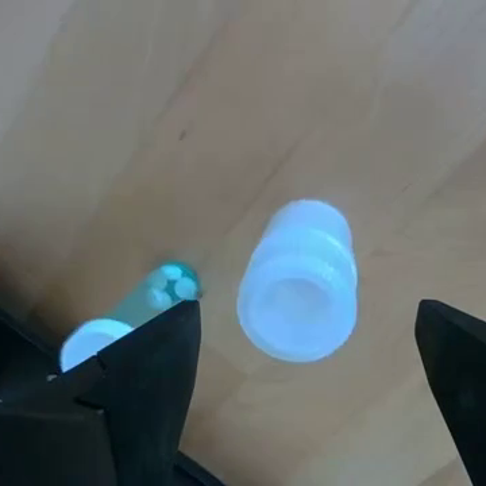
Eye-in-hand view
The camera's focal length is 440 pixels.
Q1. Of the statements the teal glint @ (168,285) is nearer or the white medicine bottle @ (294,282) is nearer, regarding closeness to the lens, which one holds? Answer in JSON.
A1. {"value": "the white medicine bottle is nearer"}

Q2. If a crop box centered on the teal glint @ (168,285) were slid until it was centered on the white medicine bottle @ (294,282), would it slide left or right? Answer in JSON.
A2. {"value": "right"}

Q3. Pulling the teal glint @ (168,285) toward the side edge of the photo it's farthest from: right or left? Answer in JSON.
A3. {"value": "right"}

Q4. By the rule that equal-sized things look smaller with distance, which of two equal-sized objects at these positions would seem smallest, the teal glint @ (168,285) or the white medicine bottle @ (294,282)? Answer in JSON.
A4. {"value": "the teal glint"}

